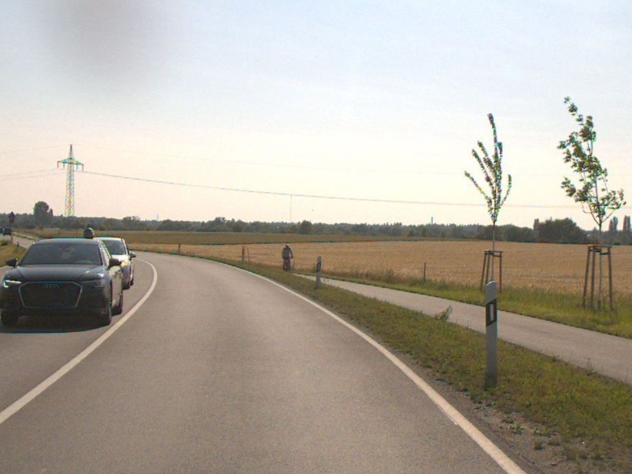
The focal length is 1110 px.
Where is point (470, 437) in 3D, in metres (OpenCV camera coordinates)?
(1.19, 1.47, 8.59)

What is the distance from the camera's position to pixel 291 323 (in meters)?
19.6

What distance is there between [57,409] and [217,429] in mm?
1859

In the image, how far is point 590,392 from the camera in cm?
1119

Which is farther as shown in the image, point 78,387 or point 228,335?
point 228,335

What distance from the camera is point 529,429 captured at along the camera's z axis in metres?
9.04

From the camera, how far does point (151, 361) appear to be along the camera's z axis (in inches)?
529

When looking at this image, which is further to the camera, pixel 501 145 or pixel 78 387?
pixel 501 145

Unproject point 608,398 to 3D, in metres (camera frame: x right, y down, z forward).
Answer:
(2.84, 1.49, 10.80)

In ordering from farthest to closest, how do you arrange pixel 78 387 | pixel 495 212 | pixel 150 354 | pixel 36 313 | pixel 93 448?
pixel 495 212 > pixel 36 313 > pixel 150 354 > pixel 78 387 > pixel 93 448

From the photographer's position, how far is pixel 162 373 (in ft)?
40.5

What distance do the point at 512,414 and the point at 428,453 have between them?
81.9 inches

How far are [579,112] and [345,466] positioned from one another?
26.5m

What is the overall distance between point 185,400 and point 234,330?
25.3ft

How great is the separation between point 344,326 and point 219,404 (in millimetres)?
8970

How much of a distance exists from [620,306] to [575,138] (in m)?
4.70

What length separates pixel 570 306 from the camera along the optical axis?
3009cm

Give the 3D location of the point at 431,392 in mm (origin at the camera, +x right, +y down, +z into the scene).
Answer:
(1149, 1477, 11073)

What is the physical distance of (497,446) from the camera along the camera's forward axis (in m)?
8.25

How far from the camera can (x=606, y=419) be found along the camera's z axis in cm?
941

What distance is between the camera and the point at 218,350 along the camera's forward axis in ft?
48.7

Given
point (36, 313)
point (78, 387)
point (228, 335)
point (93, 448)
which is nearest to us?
point (93, 448)

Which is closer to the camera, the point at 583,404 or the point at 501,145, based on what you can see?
the point at 583,404
